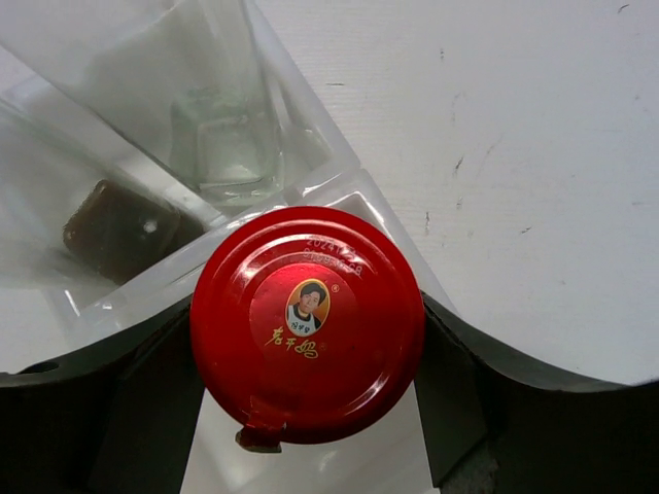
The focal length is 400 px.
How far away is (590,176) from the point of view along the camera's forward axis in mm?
264

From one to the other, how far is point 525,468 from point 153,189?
25.2 centimetres

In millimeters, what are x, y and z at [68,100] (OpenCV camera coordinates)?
(-142, -83, 216)

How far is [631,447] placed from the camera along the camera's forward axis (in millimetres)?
44

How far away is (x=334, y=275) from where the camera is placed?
0.113 meters

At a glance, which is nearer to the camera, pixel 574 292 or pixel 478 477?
pixel 478 477

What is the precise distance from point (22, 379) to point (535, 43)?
0.329 meters

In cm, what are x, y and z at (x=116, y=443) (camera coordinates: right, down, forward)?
(-4.2, 3.7, 7.8)

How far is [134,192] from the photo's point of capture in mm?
212

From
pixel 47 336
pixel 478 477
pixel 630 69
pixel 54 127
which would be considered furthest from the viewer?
pixel 630 69

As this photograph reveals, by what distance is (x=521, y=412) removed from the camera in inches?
2.41

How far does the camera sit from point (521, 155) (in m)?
0.265

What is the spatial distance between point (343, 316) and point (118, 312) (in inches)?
4.56

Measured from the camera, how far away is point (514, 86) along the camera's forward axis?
0.890 feet

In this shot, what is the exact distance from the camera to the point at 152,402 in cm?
9.4

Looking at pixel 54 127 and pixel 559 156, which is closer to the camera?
pixel 54 127

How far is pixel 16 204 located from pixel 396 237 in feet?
0.671
